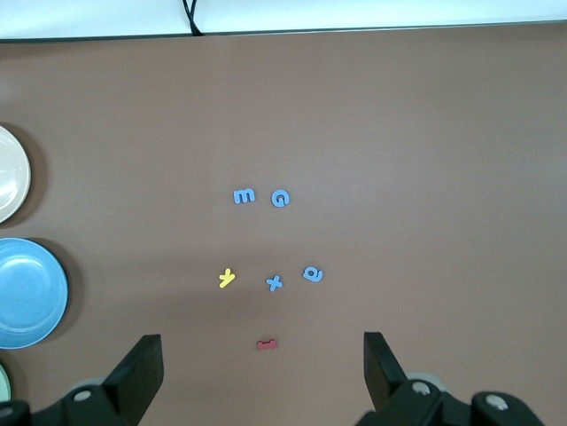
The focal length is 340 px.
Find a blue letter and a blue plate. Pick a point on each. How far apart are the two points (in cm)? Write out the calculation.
Blue letter: pixel (280, 197), depth ≈ 63.0 cm
Blue plate: pixel (34, 292), depth ≈ 62.3 cm
Gap across the image ≈ 48.4 cm
Depth gap = 63.0 - 62.3 = 0.7 cm
Total distance = sqrt(gap across the image^2 + depth gap^2) = sqrt(48.4^2 + 0.7^2) = 48.4 cm
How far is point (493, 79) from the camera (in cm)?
63.0
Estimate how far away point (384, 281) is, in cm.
63.3
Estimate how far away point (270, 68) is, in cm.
63.2
